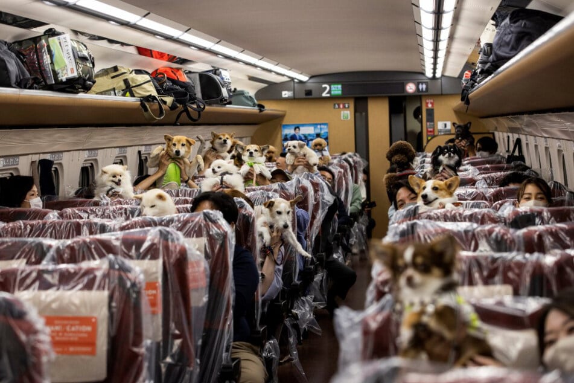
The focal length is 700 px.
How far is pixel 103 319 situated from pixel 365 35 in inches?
274

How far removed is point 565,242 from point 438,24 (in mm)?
4410

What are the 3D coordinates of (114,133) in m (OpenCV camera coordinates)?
(-1.91, -0.65, 7.81)

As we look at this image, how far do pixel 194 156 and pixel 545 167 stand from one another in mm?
5047

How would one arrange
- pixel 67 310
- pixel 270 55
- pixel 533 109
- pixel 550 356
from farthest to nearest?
pixel 270 55 → pixel 533 109 → pixel 67 310 → pixel 550 356

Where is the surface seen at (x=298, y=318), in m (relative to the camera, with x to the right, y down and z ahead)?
(0.10, 1.10, 6.14)

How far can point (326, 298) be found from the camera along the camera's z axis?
290 inches

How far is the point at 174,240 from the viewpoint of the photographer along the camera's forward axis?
2.82m

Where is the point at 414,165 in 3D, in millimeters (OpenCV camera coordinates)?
(1655, -340, 9109)

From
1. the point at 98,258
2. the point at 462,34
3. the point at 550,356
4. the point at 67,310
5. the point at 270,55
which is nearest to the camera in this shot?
the point at 550,356

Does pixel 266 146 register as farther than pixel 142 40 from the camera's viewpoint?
Yes

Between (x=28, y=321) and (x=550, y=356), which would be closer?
(x=550, y=356)

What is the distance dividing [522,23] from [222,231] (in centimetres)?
329

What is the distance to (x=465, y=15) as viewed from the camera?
256 inches

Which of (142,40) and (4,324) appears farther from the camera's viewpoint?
(142,40)

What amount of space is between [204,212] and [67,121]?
12.3 feet

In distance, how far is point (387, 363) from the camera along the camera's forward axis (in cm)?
147

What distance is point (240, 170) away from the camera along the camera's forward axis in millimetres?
6832

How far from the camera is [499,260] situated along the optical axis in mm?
2232

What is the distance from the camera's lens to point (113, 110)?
6773 mm

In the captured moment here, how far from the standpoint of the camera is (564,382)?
1.34 metres

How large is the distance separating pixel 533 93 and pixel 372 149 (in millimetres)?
9533

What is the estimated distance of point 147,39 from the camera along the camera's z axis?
23.8ft
